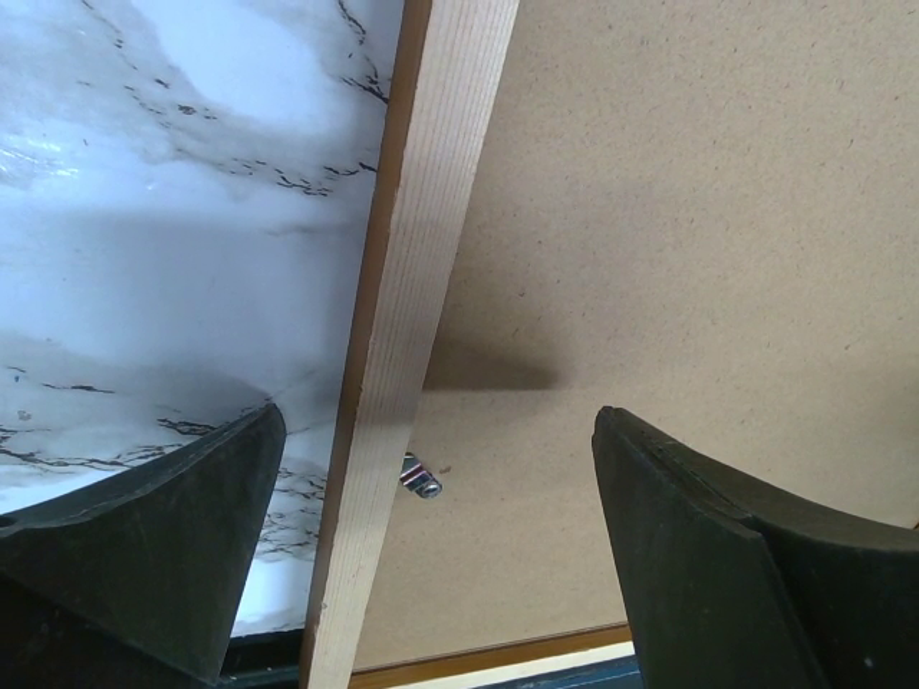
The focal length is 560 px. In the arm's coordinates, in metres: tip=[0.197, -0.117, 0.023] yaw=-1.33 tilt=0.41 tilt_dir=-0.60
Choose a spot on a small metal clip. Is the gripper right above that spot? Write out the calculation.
Small metal clip: pixel (417, 477)
Where the gripper would land: (431, 405)
Gap right in the picture ≈ -0.006 m
Gap up in the picture ≈ -0.024 m
Picture right, in the arm's axes = (cos(yaw), sin(yaw)) = (cos(-1.33), sin(-1.33)) = (0.238, -0.971)
Picture up, in the arm's axes = (-sin(yaw), cos(yaw)) = (0.971, 0.238)
Move = gap right × picture right + gap up × picture up = -0.006 × (0.238, -0.971) + (-0.024) × (0.971, 0.238) = (-0.025, 0.000) m
New position = tip + move = (0.197, -0.117) + (-0.025, 0.000) = (0.172, -0.117) m
Length of the move = √((-0.025)² + 0.000²) = 0.025 m
Lined up (within 0.02 m)? 0.025 ≥ 0.02, so no
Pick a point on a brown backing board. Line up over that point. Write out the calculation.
Brown backing board: pixel (691, 243)
Where the gripper would land: (431, 405)
Gap right in the picture ≈ 0.073 m
Gap up in the picture ≈ 0.039 m
Picture right, in the arm's axes = (cos(yaw), sin(yaw)) = (cos(-1.33), sin(-1.33)) = (0.238, -0.971)
Picture up, in the arm's axes = (-sin(yaw), cos(yaw)) = (0.971, 0.238)
Move = gap right × picture right + gap up × picture up = 0.073 × (0.238, -0.971) + 0.039 × (0.971, 0.238) = (0.055, -0.062) m
New position = tip + move = (0.197, -0.117) + (0.055, -0.062) = (0.252, -0.179) m
Length of the move = √(0.055² + (-0.062)²) = 0.083 m
Lined up already (within 0.02 m)? 0.083 ≥ 0.02, so no
